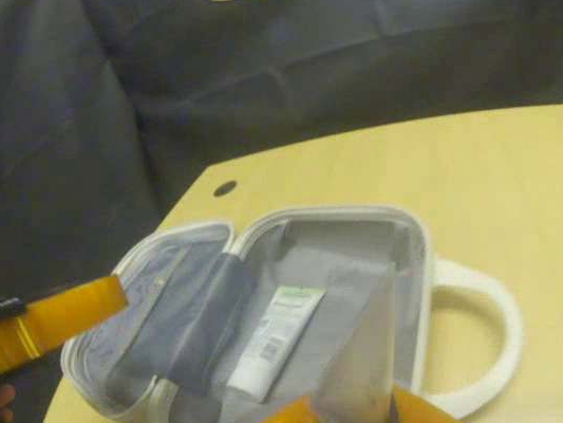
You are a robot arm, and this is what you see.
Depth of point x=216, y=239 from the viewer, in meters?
0.429 meters.
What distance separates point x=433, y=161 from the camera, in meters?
0.465 meters.
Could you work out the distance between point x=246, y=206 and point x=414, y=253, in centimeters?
36.3 centimeters.
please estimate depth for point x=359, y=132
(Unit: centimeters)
65.9 centimeters.
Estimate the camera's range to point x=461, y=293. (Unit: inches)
10.6 inches.
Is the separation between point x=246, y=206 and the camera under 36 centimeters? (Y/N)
N.
